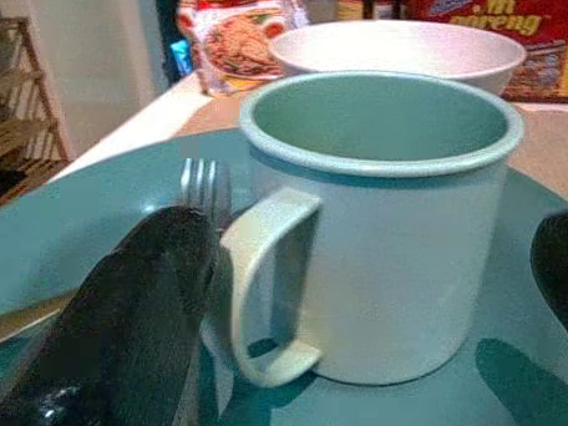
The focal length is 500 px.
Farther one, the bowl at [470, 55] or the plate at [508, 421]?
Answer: bowl
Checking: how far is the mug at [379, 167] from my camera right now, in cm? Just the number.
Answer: 11.6
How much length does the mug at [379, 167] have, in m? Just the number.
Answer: 0.105
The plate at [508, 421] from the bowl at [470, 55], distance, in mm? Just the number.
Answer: 264
